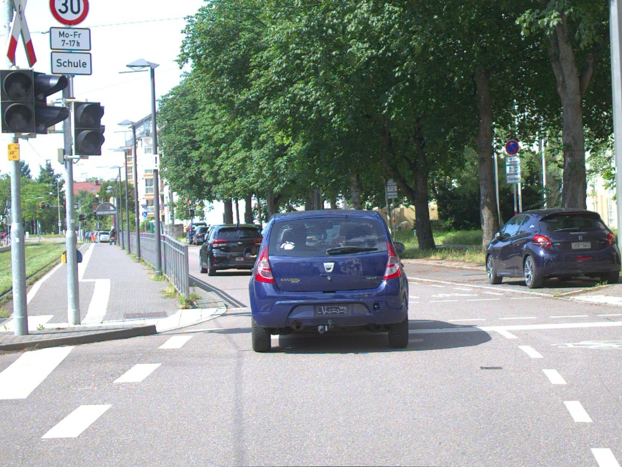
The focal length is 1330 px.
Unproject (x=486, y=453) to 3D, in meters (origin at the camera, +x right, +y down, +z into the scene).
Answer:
(1.11, 1.38, 8.41)

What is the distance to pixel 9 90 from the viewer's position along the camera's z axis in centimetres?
1546

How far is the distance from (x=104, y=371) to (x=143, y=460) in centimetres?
486

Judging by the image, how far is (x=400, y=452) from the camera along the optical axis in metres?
8.57

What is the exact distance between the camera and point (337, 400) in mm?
10719

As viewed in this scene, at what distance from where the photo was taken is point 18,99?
15.6 meters

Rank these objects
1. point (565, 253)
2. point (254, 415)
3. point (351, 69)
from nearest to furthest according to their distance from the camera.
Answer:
point (254, 415), point (565, 253), point (351, 69)

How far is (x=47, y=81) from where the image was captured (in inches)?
621

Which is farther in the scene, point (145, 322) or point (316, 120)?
point (316, 120)

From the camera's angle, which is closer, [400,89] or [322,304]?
[322,304]

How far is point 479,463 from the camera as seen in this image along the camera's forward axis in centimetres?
817

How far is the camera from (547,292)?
2346 cm

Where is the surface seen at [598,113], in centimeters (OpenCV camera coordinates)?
(802, -333, 3703)

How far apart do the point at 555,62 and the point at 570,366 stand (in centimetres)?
2819

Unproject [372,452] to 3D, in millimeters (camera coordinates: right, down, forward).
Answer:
(393, 1392, 8530)

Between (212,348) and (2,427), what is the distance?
5390mm

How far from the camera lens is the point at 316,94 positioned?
1696 inches

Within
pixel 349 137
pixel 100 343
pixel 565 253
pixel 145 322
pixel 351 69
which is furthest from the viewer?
pixel 349 137

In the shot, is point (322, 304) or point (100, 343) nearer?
point (322, 304)

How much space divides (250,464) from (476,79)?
28.3 metres

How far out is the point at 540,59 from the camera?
136 feet

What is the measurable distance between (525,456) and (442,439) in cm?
72

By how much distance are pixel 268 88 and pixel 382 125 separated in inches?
253
